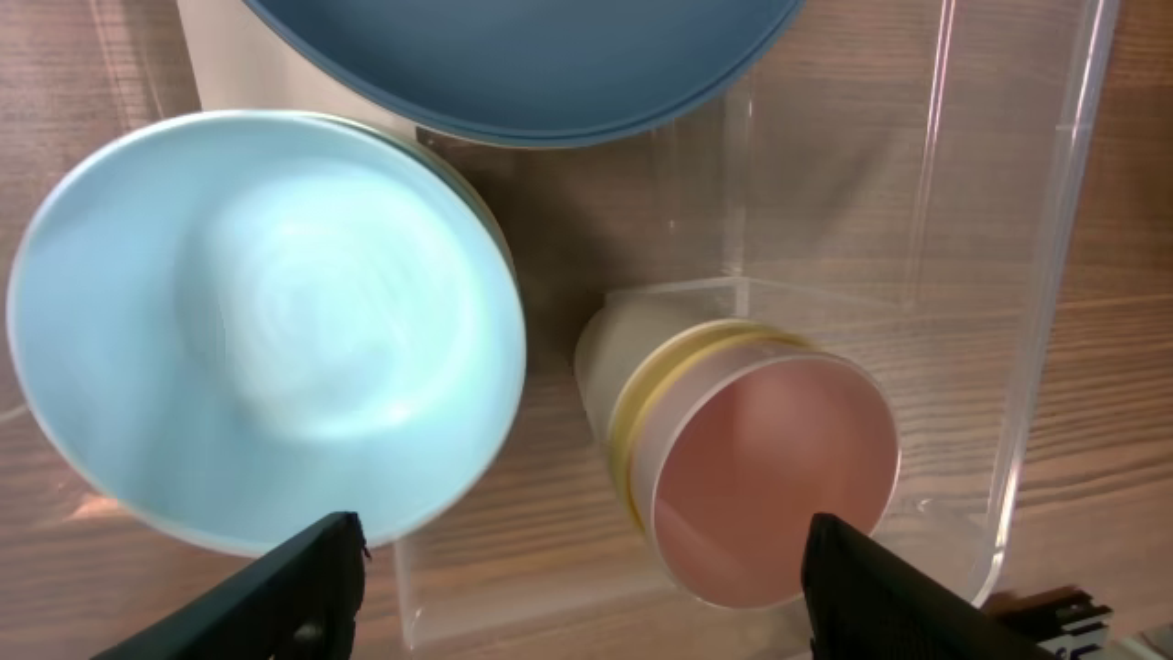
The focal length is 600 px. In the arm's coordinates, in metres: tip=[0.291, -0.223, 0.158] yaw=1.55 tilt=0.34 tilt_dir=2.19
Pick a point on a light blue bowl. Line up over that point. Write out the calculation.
Light blue bowl: at (257, 330)
Spot straight below the gripper: (498, 358)
Gap right in the picture ~ -0.078 m
Gap up in the picture ~ 0.003 m
Picture right, in the arm's axes = (cos(yaw), sin(yaw)) = (cos(1.55), sin(1.55)) = (0.021, 1.000)
Picture up, in the arm's axes = (-sin(yaw), cos(yaw)) = (-1.000, 0.021)
Move = gap right * picture right + gap up * picture up = -0.078 * (0.021, 1.000) + 0.003 * (-1.000, 0.021) = (-0.005, -0.078) m
New position = tip + move = (0.291, -0.223) + (-0.005, -0.078) = (0.286, -0.301) m
Distance to move = sqrt((-0.005)**2 + (-0.078)**2) = 0.078 m
Lined up before moving (within 0.02 m)? 0.078 >= 0.02, so no
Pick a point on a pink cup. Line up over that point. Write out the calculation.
Pink cup: at (770, 466)
Spot straight below the gripper: (498, 358)
Gap right in the picture ~ 0.072 m
Gap up in the picture ~ -0.024 m
Picture right, in the arm's axes = (cos(yaw), sin(yaw)) = (cos(1.55), sin(1.55)) = (0.021, 1.000)
Picture up, in the arm's axes = (-sin(yaw), cos(yaw)) = (-1.000, 0.021)
Move = gap right * picture right + gap up * picture up = 0.072 * (0.021, 1.000) + (-0.024) * (-1.000, 0.021) = (0.026, 0.071) m
New position = tip + move = (0.291, -0.223) + (0.026, 0.071) = (0.317, -0.152) m
Distance to move = sqrt(0.026**2 + 0.071**2) = 0.076 m
Lined up before moving (within 0.02 m)? 0.076 >= 0.02, so no
